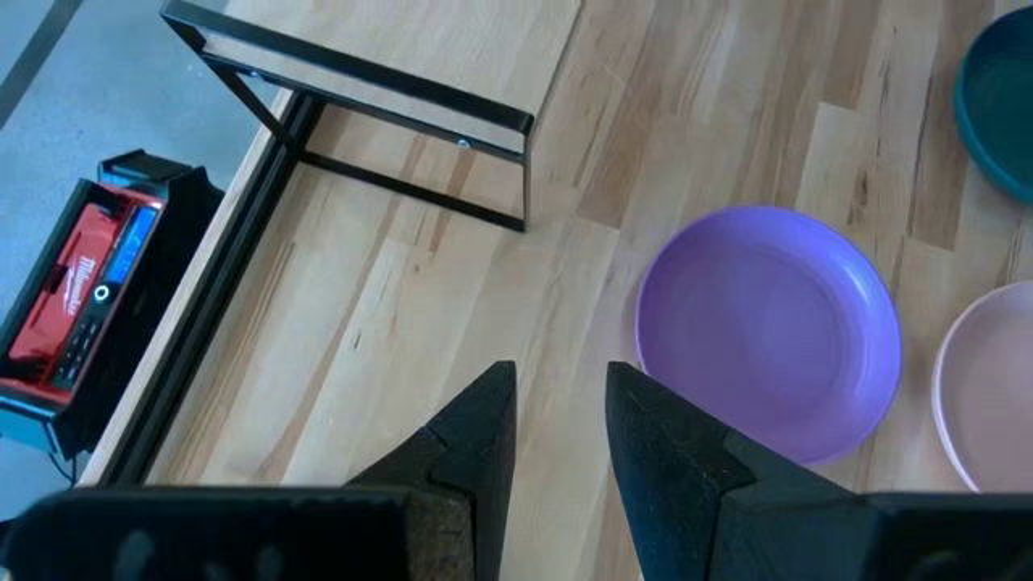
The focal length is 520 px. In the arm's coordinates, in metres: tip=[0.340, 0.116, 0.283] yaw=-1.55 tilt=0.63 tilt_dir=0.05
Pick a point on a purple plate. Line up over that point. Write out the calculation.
Purple plate: at (769, 330)
Going straight down, the gripper lands at: (543, 429)
Offset right in the image ~ 0.178 m
Offset up in the image ~ 0.075 m
Image right, in the arm's axes = (cos(yaw), sin(yaw)) = (cos(-1.55), sin(-1.55)) = (0.021, -1.000)
Image up, in the arm's axes = (-sin(yaw), cos(yaw)) = (1.000, 0.021)
Move = offset right * image right + offset up * image up = 0.178 * (0.021, -1.000) + 0.075 * (1.000, 0.021) = (0.079, -0.176) m
Goal = tip + move = (0.340, 0.116) + (0.079, -0.176) = (0.419, -0.060) m
Distance to move = sqrt(0.079**2 + (-0.176)**2) = 0.193 m
Lined up already (within 0.02 m)? 0.193 >= 0.02, so no
